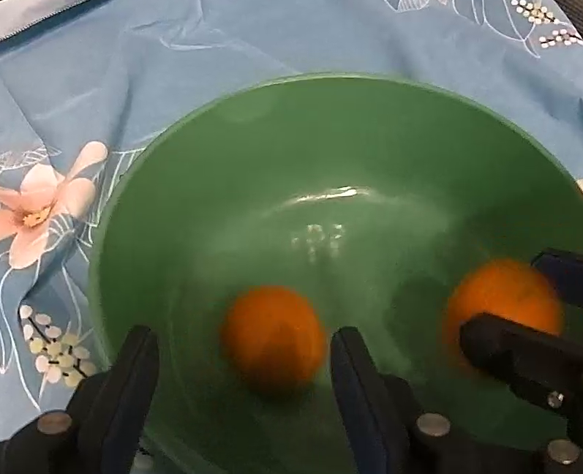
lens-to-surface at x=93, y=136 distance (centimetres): 28.1
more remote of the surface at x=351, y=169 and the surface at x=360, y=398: surface at x=351, y=169
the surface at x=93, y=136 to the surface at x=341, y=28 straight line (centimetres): 28.5
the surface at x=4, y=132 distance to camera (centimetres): 30.4
